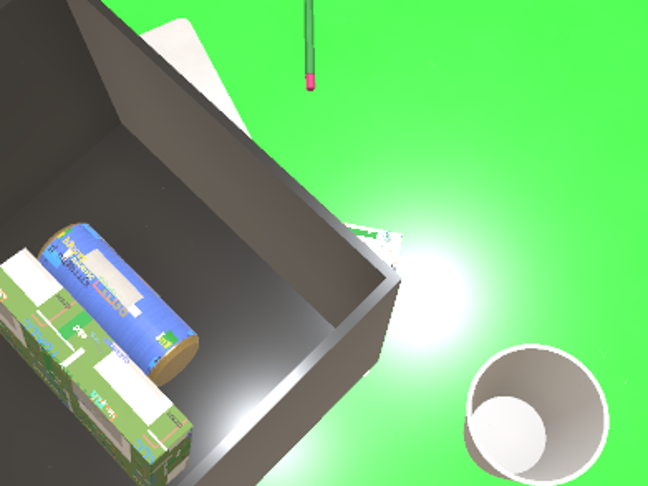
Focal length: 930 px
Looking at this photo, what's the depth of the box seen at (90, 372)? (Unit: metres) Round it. Roughly 0.61 metres.
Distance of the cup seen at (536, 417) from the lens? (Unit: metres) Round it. 0.70 metres or so.
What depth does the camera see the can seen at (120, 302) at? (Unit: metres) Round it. 0.68 metres from the camera.
